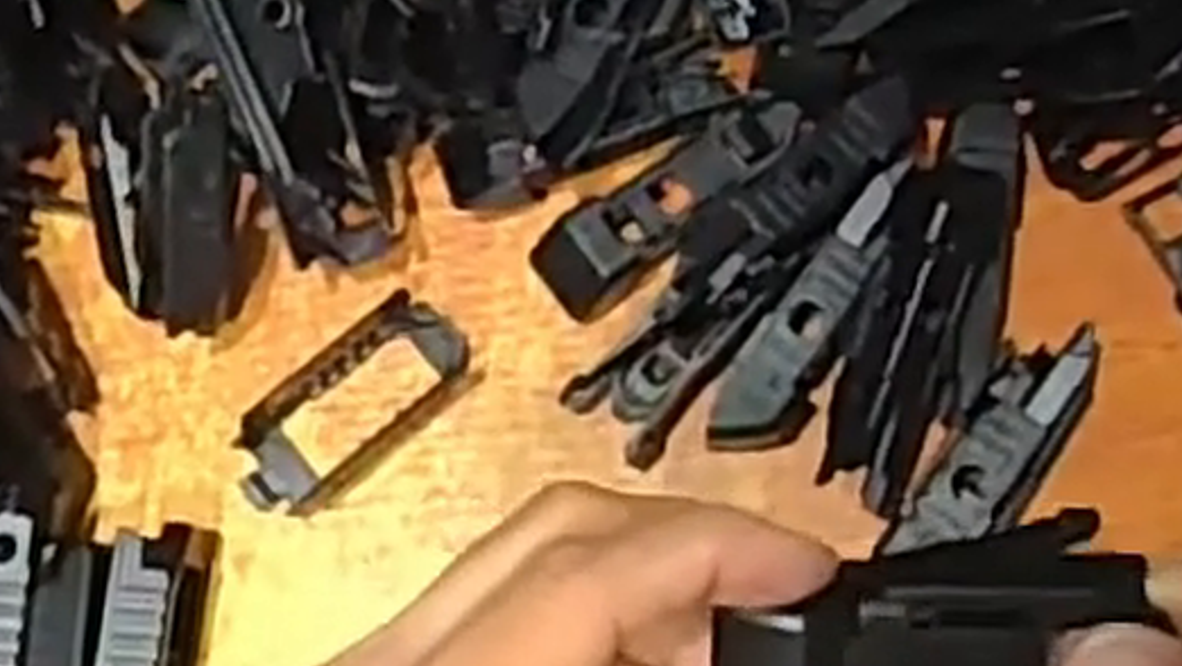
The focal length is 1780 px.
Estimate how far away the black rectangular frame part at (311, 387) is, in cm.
36.2
